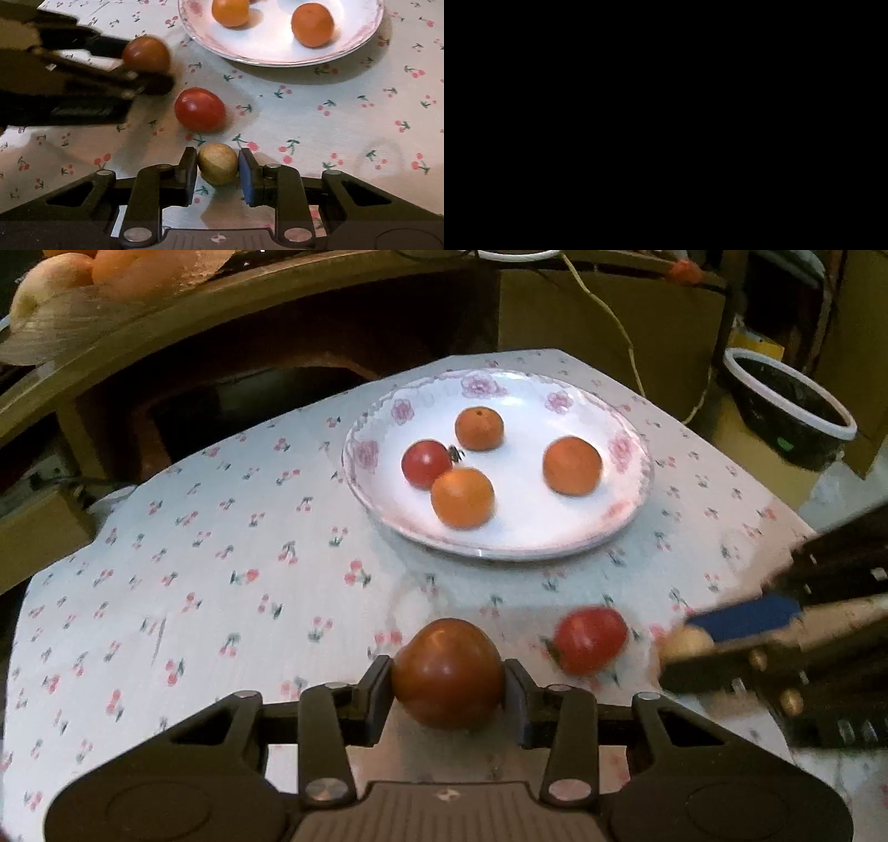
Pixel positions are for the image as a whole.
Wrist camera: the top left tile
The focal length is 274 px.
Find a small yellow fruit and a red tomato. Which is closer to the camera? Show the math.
Small yellow fruit: at (218, 163), depth ≈ 13.1 cm
Red tomato: at (200, 110), depth ≈ 17.6 cm
Depths: 13.1 < 17.6
Closer: small yellow fruit
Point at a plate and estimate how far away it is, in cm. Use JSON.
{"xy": [356, 43], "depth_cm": 17.1}
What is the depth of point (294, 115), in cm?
18.3
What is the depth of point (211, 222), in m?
0.150
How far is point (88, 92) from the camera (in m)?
0.140
